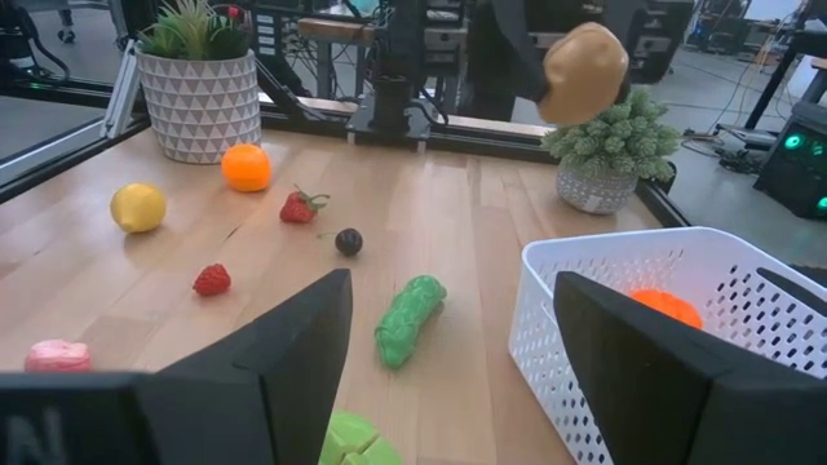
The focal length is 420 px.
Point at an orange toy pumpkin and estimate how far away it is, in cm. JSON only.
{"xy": [246, 162], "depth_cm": 45.8}
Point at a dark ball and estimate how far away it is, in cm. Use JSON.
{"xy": [349, 238], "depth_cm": 38.8}
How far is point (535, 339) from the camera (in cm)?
26.8
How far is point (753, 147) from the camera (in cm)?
325.7
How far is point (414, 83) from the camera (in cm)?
60.8
